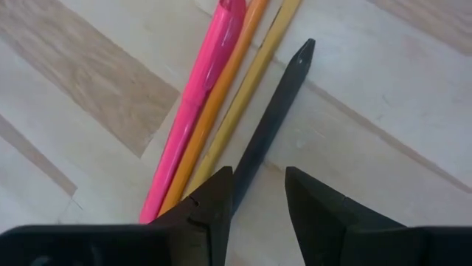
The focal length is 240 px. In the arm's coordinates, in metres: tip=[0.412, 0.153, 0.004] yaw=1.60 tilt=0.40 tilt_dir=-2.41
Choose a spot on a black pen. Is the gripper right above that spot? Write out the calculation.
Black pen: at (266, 137)
Going straight down, the gripper lands at: (264, 168)
Offset right in the picture ~ 0.001 m
Offset up in the picture ~ 0.016 m
Picture right, in the arm's axes = (cos(yaw), sin(yaw)) = (cos(1.60), sin(1.60)) = (-0.029, 1.000)
Picture up, in the arm's axes = (-sin(yaw), cos(yaw)) = (-1.000, -0.029)
Move = offset right * picture right + offset up * picture up = 0.001 * (-0.029, 1.000) + 0.016 * (-1.000, -0.029) = (-0.016, 0.001) m
Target = tip + move = (0.412, 0.153) + (-0.016, 0.001) = (0.396, 0.154) m
Distance to move = sqrt((-0.016)**2 + 0.001**2) = 0.016 m
Lined up (within 0.02 m)? 0.016 < 0.02, so yes
